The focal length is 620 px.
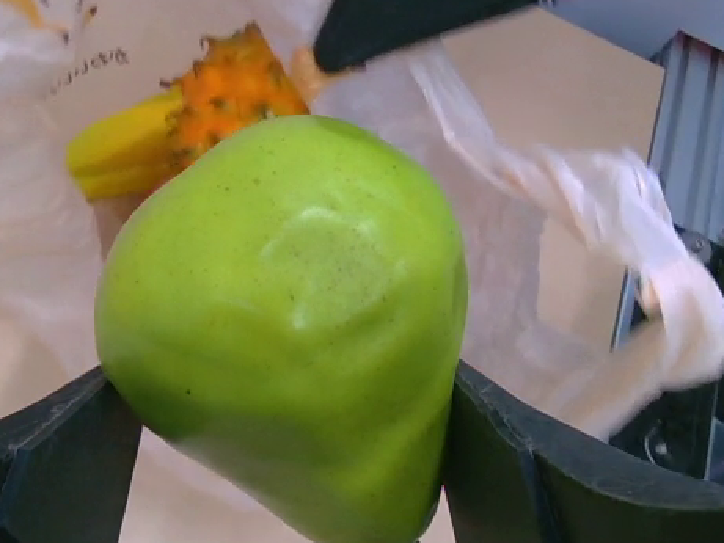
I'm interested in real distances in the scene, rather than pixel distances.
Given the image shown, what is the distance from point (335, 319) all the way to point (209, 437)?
33 mm

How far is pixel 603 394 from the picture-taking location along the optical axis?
192 mm

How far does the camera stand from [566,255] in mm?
486

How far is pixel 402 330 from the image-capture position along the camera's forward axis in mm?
105

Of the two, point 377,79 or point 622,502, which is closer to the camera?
point 622,502

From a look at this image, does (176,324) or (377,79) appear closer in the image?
(176,324)

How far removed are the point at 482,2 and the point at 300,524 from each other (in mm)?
174

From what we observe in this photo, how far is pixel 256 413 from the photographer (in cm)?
10.2

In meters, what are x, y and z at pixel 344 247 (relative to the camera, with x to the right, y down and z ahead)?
(-0.003, -0.004, 0.103)

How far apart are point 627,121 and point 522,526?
21.18 inches

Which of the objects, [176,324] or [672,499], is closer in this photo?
[672,499]

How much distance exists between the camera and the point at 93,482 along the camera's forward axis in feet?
0.354

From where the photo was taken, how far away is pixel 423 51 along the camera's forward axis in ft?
0.735

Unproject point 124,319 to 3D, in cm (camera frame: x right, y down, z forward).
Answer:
(-4.3, 0.9, 10.7)

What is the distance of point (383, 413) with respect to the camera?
108mm

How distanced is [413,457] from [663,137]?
0.531 meters

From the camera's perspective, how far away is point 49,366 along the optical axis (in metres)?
0.354

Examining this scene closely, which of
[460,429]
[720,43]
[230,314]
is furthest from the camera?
[720,43]

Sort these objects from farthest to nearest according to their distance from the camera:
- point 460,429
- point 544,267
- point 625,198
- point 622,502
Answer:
point 544,267
point 625,198
point 460,429
point 622,502

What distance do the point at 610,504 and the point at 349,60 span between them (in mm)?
192

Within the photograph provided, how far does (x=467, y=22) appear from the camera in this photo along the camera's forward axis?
0.215 meters

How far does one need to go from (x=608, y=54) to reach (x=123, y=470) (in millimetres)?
585

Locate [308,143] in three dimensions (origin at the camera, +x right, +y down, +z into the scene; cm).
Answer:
(-1.0, -2.3, 11.3)
